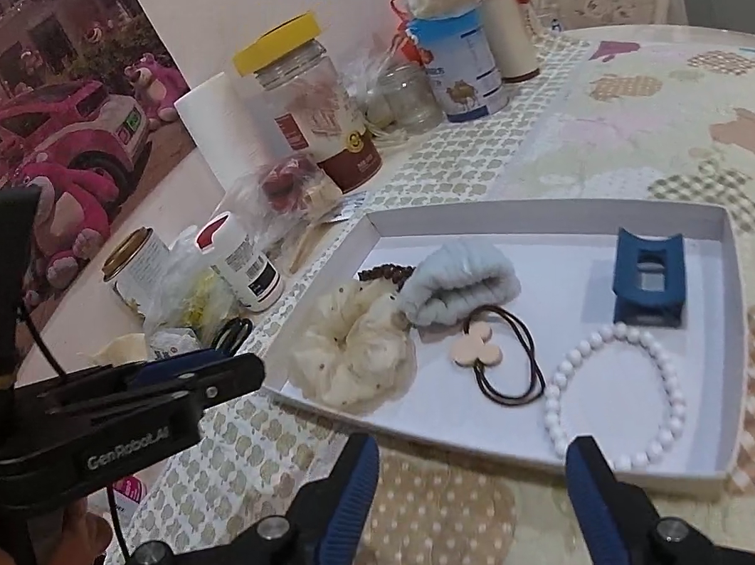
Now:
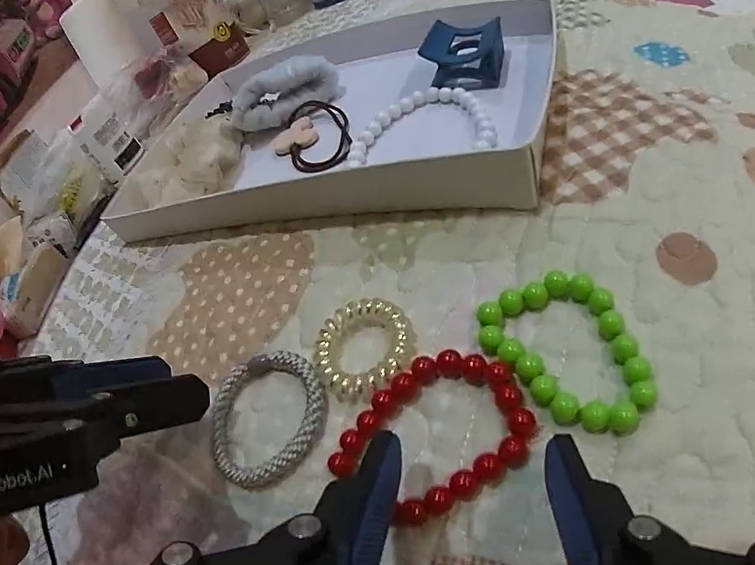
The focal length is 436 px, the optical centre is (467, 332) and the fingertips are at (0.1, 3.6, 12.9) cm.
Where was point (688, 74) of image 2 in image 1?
out of view
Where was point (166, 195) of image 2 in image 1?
[335, 386]
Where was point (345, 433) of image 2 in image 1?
out of view
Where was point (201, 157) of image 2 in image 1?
[374, 354]
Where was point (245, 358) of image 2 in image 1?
out of view
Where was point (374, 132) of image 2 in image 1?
[567, 374]
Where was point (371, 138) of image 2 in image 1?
[564, 380]
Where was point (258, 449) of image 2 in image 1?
out of view
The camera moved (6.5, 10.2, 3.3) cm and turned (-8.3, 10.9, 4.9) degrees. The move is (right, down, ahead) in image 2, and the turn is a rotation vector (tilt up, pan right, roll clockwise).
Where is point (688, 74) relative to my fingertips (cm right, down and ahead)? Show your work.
Match in image 1: out of view, so can't triangulate
Depth by eye ~ 22.3 cm
Right of the camera ~ 14.6 cm
Down from the camera ~ -17.0 cm
From the fingertips = (right, down, depth) - fingertips = (14.6, -17.0, 22.3) - (0.1, 3.6, 12.9) = (14.5, -20.6, 9.4) cm
Between the fingers? no
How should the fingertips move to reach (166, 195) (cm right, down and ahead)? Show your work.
Match in image 1: (335, 386)
Lens distortion: too large to triangulate
Depth by eye ~ 23.5 cm
Right of the camera ~ -20.6 cm
Down from the camera ~ -9.3 cm
From the fingertips = (right, down, depth) - fingertips = (-20.6, -9.3, 23.5) - (0.1, 3.6, 12.9) = (-20.7, -12.9, 10.6) cm
Between the fingers? no
